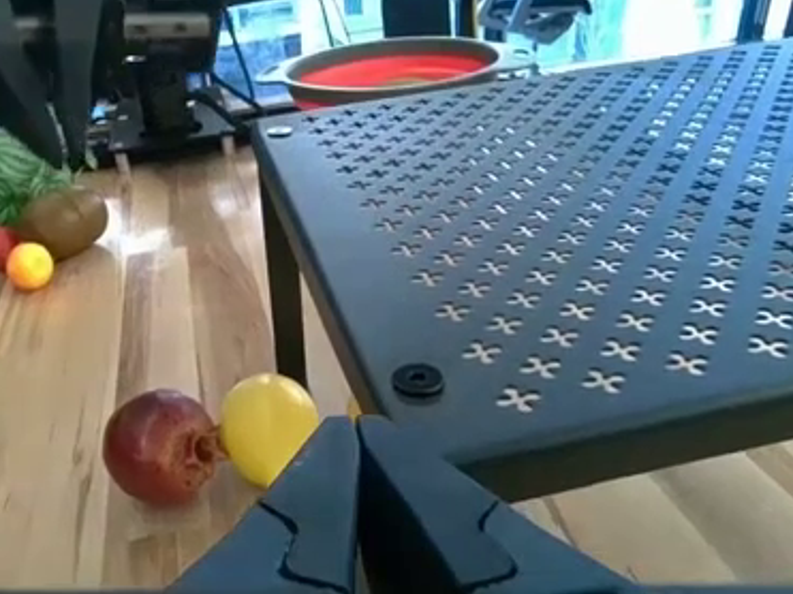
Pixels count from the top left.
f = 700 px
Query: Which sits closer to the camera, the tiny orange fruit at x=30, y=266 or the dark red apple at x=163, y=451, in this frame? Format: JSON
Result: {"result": "dark red apple"}
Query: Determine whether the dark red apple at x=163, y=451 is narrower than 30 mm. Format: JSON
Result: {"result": false}
